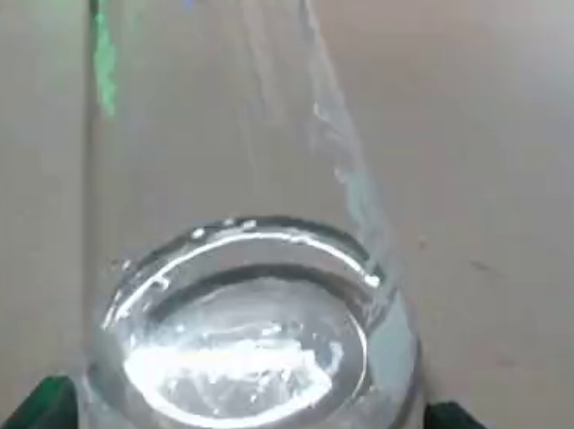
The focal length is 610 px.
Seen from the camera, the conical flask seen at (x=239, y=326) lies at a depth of 6 inches.
